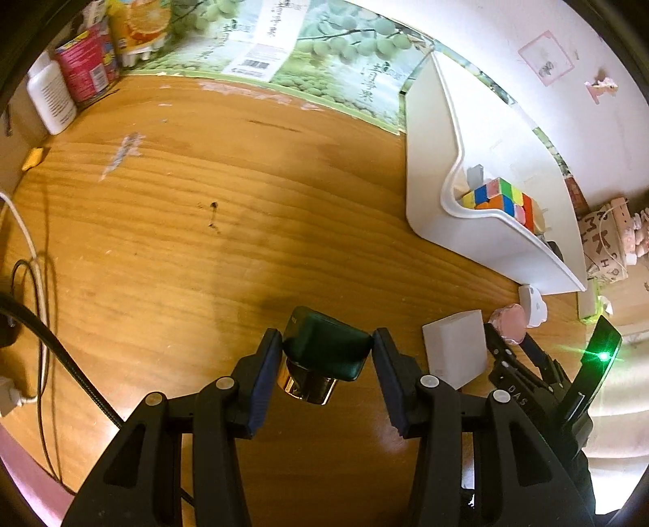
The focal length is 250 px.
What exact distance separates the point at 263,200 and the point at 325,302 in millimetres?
86

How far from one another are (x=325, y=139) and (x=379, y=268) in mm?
127

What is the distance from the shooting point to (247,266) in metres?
0.161

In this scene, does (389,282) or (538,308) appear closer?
(389,282)

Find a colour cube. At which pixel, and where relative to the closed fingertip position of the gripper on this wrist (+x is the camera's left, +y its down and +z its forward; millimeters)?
(503, 199), offset (-149, -95, 32)

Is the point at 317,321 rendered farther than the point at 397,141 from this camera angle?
No

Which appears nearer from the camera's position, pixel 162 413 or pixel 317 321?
pixel 162 413

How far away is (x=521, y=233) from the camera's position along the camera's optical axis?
0.145 metres

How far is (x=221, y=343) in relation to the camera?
0.474ft

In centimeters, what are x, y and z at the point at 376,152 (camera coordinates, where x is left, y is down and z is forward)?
(-5.1, -11.7, 22.2)

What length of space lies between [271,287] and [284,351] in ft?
0.208

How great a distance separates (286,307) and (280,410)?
0.071 m

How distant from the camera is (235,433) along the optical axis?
6.0cm

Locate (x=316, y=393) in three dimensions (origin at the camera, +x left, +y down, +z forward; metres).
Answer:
(0.004, 0.058, 0.108)

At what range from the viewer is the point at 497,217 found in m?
0.136

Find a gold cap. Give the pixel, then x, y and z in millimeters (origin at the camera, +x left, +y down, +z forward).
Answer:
(310, 387), at (7, 52, 103)

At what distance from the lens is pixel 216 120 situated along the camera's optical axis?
0.177 meters

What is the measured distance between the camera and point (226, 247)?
0.521 feet

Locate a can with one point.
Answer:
(87, 67)

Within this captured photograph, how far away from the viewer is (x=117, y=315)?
0.123 m
